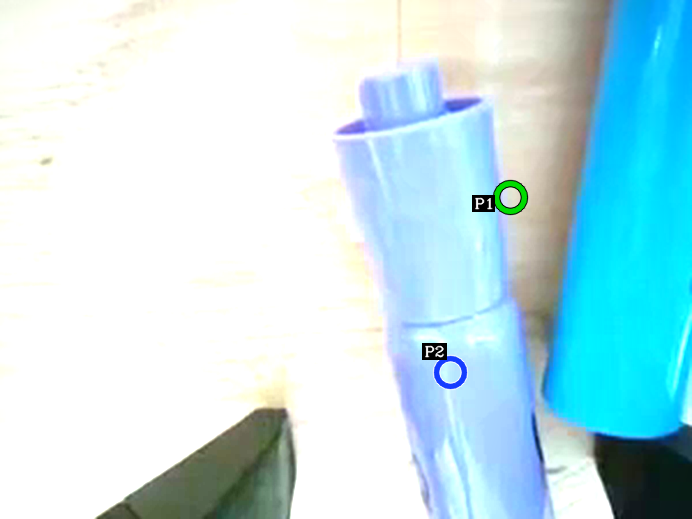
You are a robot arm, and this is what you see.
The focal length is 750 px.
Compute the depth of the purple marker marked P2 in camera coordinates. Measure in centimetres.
7.9 cm.

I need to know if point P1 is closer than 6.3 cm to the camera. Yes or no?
No.

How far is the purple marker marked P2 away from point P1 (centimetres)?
2.3 cm.

